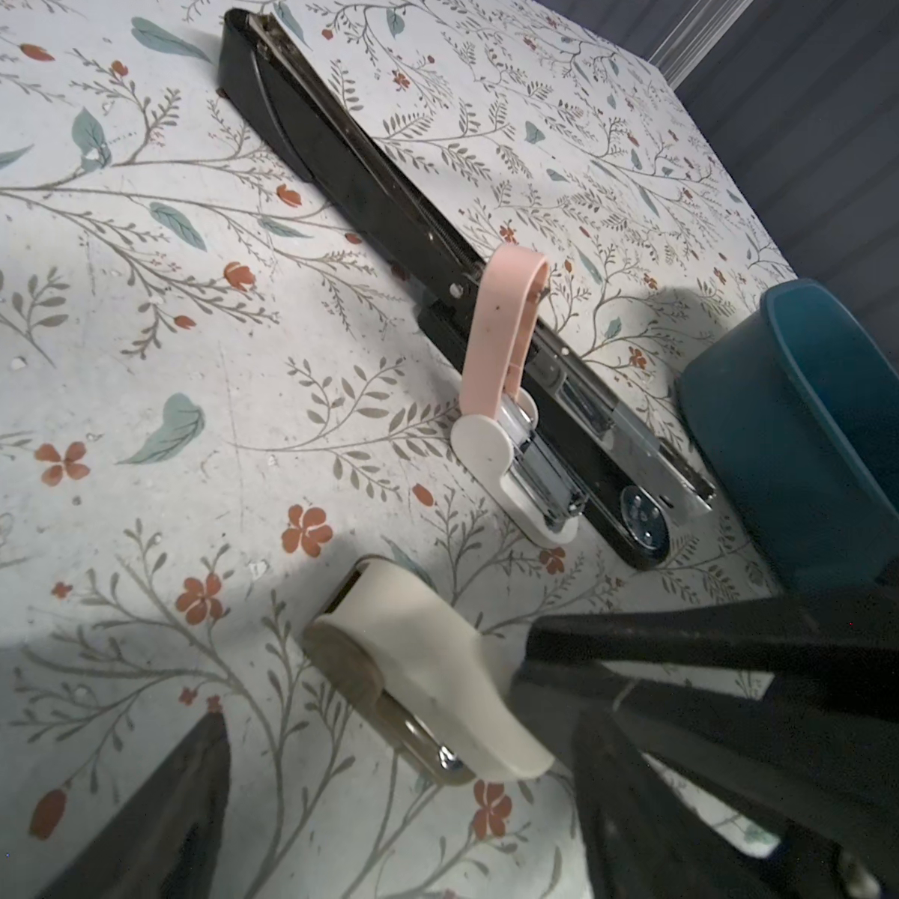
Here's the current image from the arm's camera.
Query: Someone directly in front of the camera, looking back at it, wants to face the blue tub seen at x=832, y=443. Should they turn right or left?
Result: Left.
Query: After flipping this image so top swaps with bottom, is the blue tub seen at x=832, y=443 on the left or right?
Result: Right.
